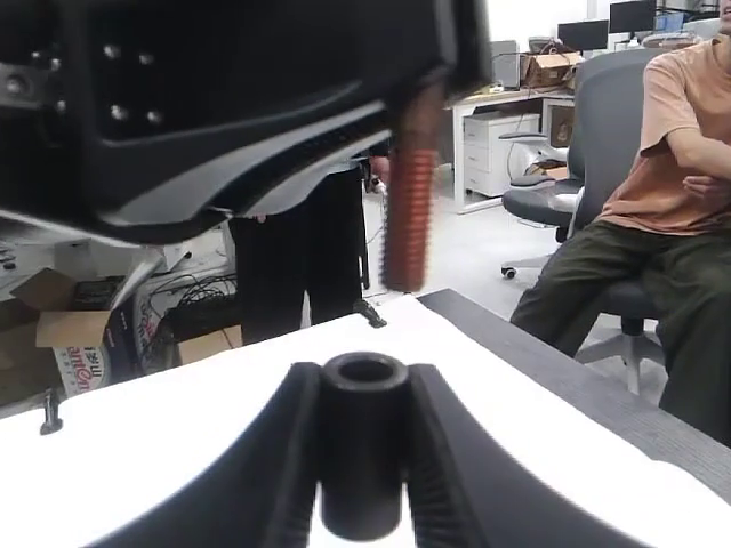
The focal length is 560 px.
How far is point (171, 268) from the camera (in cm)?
287.3
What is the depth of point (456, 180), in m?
3.523
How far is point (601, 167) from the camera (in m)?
1.724
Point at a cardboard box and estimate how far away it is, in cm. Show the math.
Pixel: (541, 71)
Opposite edges: (551, 53), (553, 85)
Size in the image = sqrt((553 - 551)^2 + (85 - 53)^2) = 32 px
Physical size: about 18.7 cm
Depth = focal length * physical size / size in the image = 560 * 18.7 / 32 = 327.2 cm
